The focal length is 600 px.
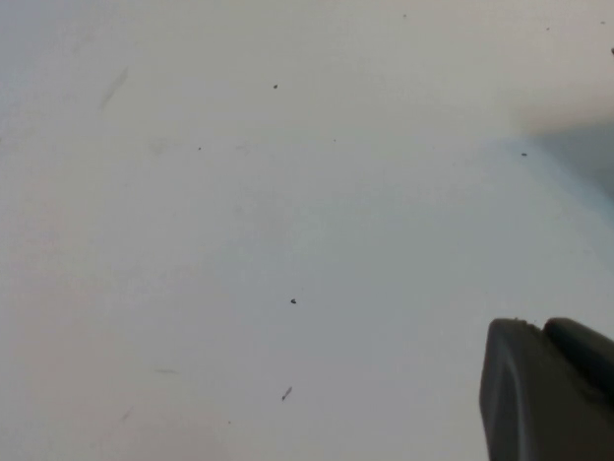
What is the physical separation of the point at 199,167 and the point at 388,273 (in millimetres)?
129

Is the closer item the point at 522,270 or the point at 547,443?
the point at 547,443

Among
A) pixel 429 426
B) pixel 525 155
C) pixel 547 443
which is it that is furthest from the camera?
pixel 525 155

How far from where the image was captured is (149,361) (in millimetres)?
249

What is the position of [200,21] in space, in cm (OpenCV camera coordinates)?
(-7.8, -15.3, 44.4)

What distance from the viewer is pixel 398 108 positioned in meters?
0.36

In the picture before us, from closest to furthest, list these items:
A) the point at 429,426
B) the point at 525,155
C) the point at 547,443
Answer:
the point at 547,443 < the point at 429,426 < the point at 525,155

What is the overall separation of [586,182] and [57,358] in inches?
10.34

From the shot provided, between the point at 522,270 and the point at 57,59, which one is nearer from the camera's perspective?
the point at 522,270

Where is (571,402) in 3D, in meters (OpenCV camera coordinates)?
(0.036, 0.023, 0.081)

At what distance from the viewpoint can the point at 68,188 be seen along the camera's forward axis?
32.7cm

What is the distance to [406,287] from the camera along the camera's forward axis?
0.868 feet

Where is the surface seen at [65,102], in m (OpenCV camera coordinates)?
(-0.153, -0.081, 0.383)

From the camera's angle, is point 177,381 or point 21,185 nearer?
point 177,381

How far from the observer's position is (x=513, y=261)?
26.9 centimetres

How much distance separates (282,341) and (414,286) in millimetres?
64

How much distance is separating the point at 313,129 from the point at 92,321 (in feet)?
0.54

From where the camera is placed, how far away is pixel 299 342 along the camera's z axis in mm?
249

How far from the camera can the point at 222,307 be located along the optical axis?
0.869 ft

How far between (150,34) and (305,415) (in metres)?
0.32

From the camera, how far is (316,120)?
1.169 feet

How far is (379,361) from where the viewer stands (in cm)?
24.0

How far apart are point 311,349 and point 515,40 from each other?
0.875 feet
